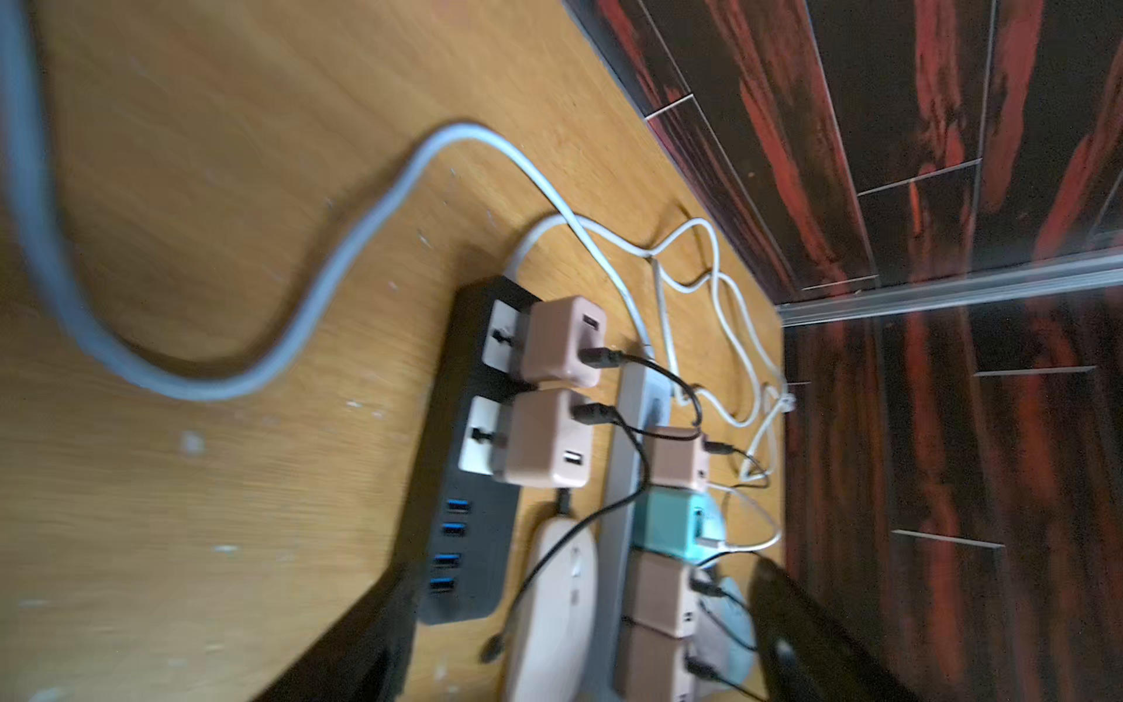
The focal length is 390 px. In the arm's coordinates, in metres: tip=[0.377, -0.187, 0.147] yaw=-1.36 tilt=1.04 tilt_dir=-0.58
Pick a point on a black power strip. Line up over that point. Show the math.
Black power strip: pixel (458, 510)
Going straight down, the gripper lands at: (353, 511)
Gap right in the picture ≈ 0.035 m
Gap up in the picture ≈ -0.001 m
Picture right, in the arm's axes = (cos(yaw), sin(yaw)) = (cos(-1.36), sin(-1.36)) = (0.209, -0.978)
Picture up, in the arm's axes = (-sin(yaw), cos(yaw)) = (0.978, 0.209)
Move = gap right × picture right + gap up × picture up = 0.035 × (0.209, -0.978) + (-0.001) × (0.978, 0.209) = (0.006, -0.034) m
Goal = tip + move = (0.377, -0.187) + (0.006, -0.034) = (0.383, -0.221) m
Distance to move = √(0.006² + (-0.034)²) = 0.035 m
Lined up already (within 0.02 m)? 0.035 ≥ 0.02, so no
